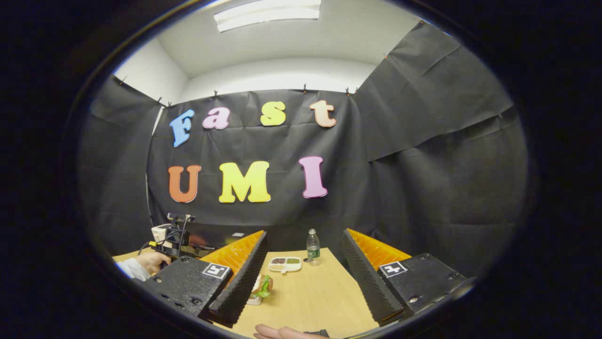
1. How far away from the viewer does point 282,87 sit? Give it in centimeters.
Somewhere near 115.3 centimeters.
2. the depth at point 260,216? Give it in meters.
Somewhere near 0.922 meters.
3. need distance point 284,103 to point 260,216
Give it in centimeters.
~96.5 centimeters
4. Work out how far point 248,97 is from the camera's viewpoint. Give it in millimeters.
That's 1065 millimeters.
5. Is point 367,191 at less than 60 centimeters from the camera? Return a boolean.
false
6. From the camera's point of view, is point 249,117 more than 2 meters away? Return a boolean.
false
